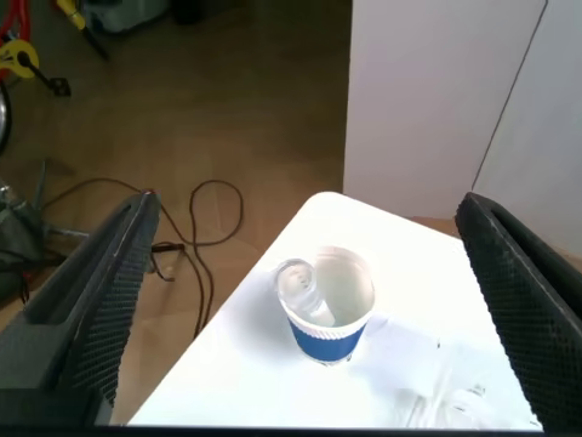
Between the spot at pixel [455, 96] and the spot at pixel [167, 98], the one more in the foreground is the spot at pixel [455, 96].
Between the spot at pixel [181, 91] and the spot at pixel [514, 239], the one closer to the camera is the spot at pixel [514, 239].
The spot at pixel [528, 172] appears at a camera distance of 1117 mm.
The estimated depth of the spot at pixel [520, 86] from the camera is 971 mm.
